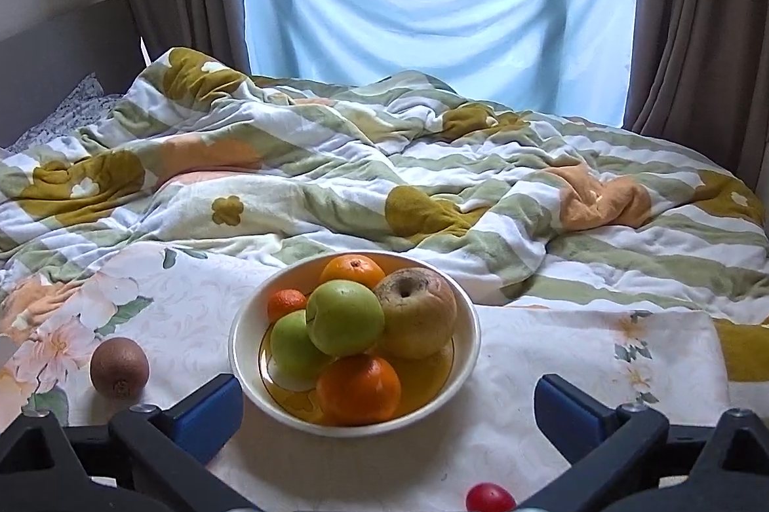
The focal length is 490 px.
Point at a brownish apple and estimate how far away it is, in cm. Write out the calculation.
Position in the image: (418, 311)
Opposite edges: (412, 267), (421, 359)
Apparent size = sqrt((421 - 412)^2 + (359 - 267)^2) = 92 px
Physical size: about 7.2 cm
Distance = focal length * physical size / apparent size = 490 * 7.2 / 92 = 38.3 cm
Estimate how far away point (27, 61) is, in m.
1.091
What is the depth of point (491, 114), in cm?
120.4
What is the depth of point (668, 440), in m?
0.079
